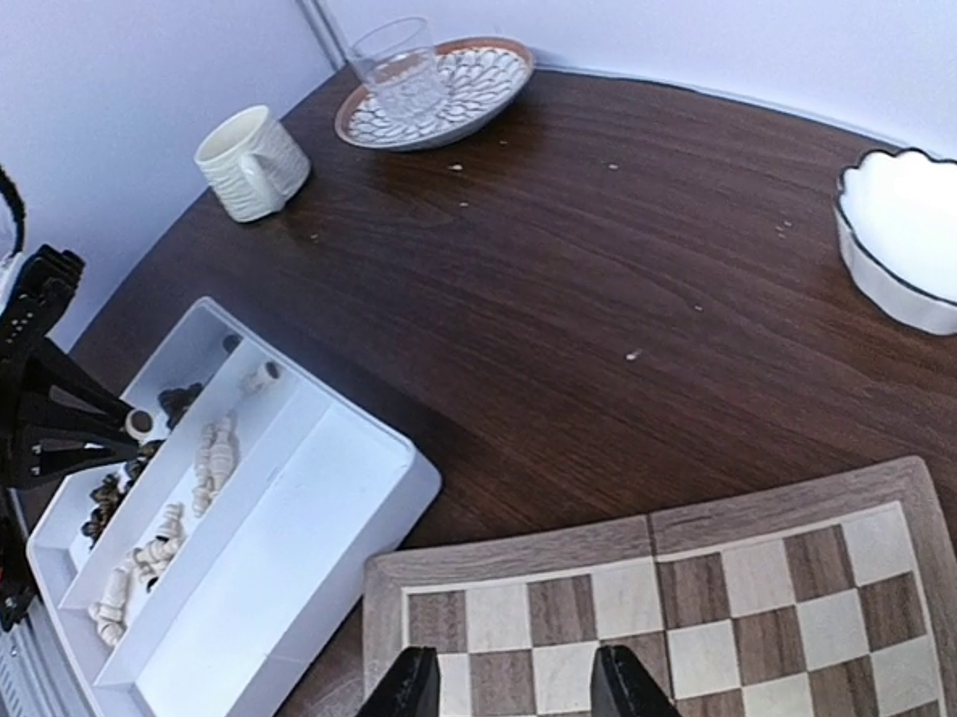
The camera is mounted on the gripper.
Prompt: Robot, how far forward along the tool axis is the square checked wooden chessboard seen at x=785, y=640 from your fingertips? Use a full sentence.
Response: Depth-wise, along the approach, the square checked wooden chessboard seen at x=785, y=640 lies in front of the fingers by 7.0 centimeters.

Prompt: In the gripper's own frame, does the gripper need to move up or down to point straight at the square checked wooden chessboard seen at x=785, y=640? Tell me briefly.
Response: Go down.

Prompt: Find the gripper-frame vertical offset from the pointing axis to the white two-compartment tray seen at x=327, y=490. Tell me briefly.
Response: Move 10.0 centimeters down.

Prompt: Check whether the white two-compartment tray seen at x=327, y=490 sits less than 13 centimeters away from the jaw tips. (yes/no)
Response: no

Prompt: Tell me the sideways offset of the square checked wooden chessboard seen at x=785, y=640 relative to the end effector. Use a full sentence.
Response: Taken left-right from the claw, the square checked wooden chessboard seen at x=785, y=640 is located 11.6 centimeters to the right.

